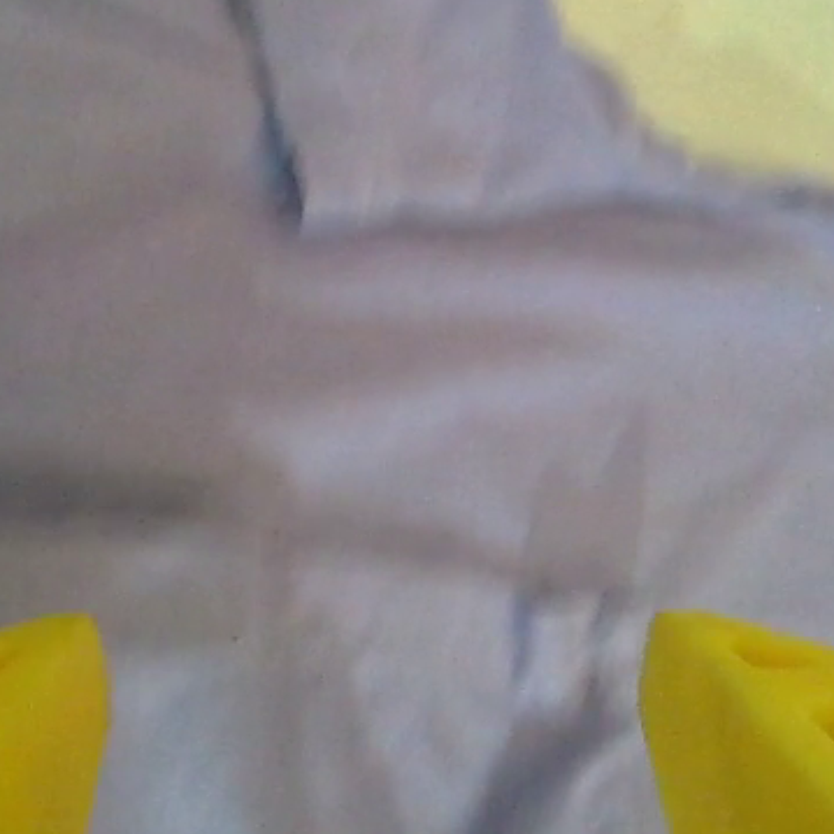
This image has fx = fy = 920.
### Forward gap along the gripper's pointing direction between gripper tips and the shirt at (382,344) (inches)? Round it. Return JSON.
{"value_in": 4}

### am I lined up on the shirt at (382,344) to within 0.3 inches
Return JSON.
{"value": false}

